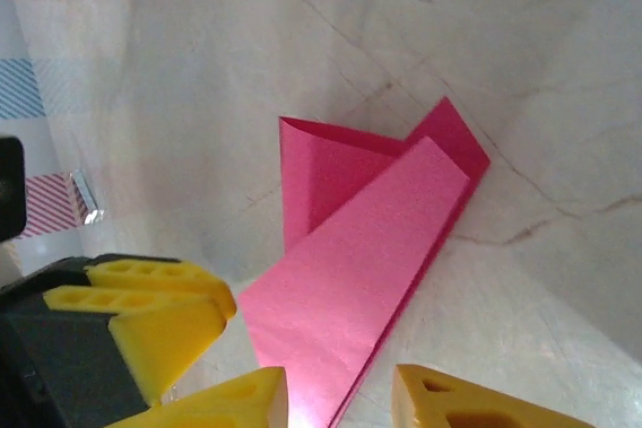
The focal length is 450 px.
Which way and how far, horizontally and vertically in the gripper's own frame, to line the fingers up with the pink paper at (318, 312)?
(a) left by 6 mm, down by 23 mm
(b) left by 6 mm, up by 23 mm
a
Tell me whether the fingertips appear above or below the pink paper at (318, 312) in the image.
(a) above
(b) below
b
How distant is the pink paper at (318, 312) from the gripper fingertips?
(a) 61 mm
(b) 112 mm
a
